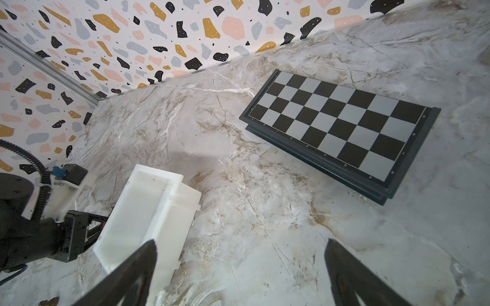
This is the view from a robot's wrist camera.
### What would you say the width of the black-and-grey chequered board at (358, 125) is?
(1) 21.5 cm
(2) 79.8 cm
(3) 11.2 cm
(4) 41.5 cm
(3)

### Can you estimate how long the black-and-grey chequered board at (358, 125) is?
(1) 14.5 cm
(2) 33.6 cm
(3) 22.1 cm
(3)

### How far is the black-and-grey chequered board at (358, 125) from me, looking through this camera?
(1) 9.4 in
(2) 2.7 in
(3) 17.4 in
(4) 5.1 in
(1)

